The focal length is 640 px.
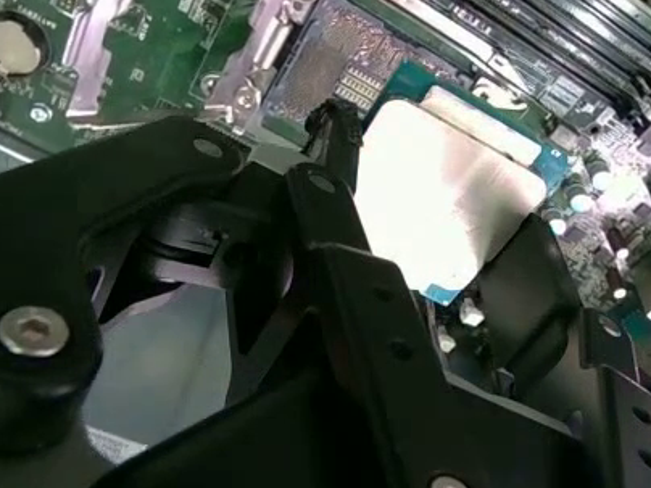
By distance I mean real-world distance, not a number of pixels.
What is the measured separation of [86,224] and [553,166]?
0.345 ft

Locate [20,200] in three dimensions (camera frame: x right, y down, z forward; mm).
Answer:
(-37, -5, 81)

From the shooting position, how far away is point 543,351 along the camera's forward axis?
125 mm

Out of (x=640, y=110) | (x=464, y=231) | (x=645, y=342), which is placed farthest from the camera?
(x=645, y=342)

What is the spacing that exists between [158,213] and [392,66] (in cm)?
14.1

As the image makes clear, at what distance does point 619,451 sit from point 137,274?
0.254ft

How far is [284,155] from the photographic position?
0.129 m

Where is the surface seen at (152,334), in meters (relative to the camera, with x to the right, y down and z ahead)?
(-0.061, 0.032, 0.233)

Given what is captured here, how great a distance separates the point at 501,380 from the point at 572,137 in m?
0.127

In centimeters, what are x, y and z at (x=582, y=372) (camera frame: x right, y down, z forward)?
(4.4, 2.2, 10.5)

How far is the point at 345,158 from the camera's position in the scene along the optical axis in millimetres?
130

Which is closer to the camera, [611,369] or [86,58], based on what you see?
[611,369]

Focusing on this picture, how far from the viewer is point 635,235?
0.825 ft

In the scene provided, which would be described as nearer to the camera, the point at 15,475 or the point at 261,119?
the point at 15,475

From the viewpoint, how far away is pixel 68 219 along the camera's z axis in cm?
8.2

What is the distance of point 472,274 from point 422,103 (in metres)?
0.049

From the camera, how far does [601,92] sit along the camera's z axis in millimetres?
214

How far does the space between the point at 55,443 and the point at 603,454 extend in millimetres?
67

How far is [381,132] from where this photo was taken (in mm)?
142

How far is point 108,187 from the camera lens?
0.090m

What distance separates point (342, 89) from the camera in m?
0.228

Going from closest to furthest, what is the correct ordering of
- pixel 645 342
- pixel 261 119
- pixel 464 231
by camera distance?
pixel 464 231, pixel 261 119, pixel 645 342

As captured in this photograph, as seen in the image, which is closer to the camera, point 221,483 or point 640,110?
point 221,483
